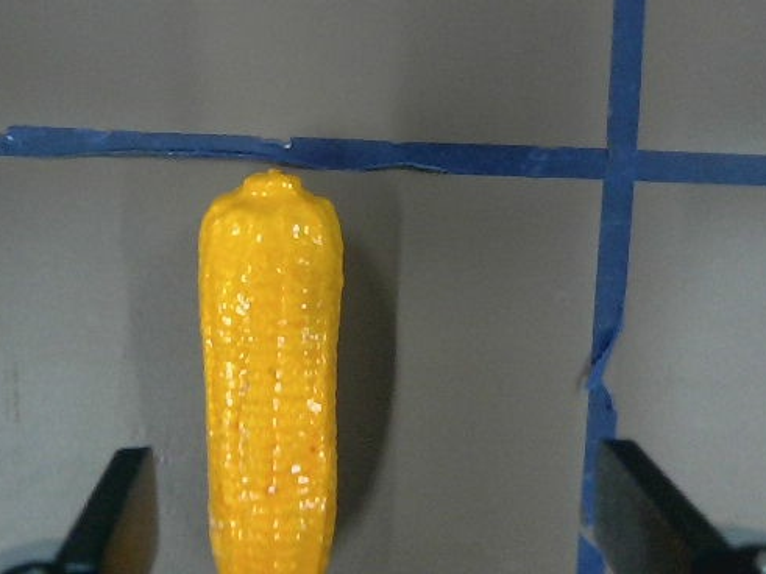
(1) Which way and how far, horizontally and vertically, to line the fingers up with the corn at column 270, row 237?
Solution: Left: 0.025 m, up: 0.045 m
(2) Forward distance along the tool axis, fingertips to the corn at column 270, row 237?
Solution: 0.040 m
